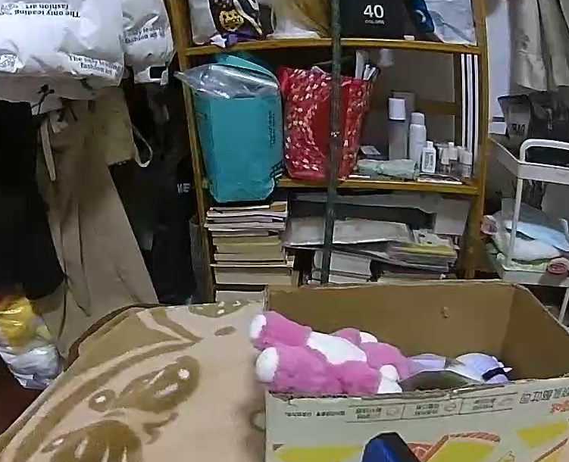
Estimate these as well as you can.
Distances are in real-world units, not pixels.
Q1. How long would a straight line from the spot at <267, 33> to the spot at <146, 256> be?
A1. 0.643 m

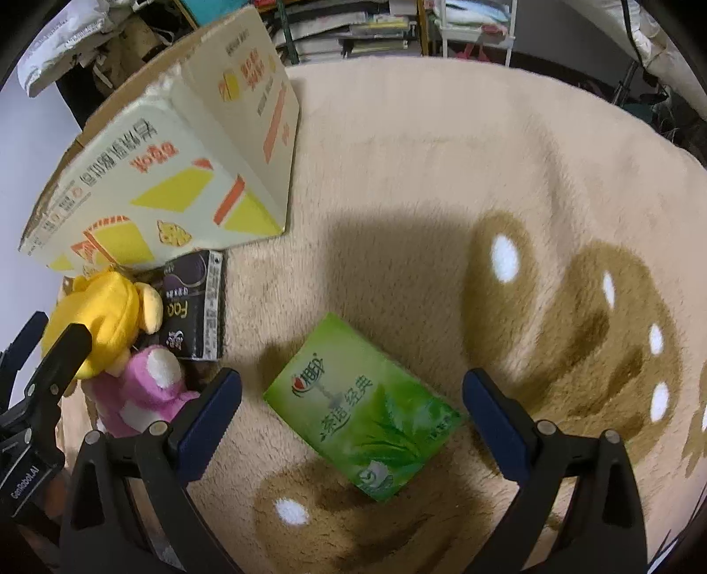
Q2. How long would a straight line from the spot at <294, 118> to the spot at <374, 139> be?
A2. 0.067 m

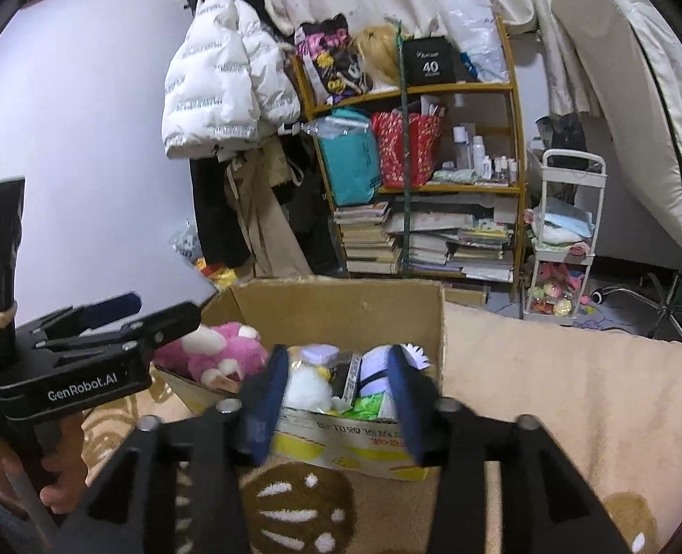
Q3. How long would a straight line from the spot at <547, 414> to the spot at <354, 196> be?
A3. 0.859 m

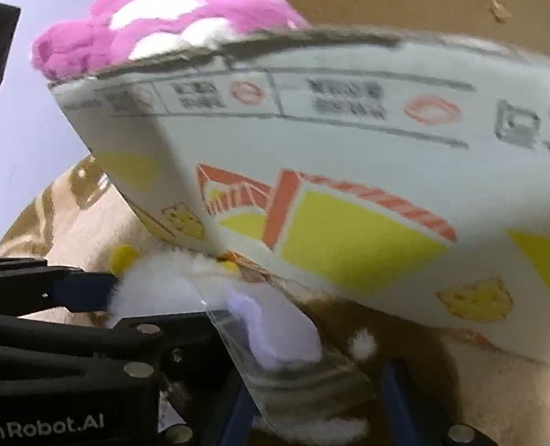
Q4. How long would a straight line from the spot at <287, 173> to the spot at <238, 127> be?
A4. 0.017 m

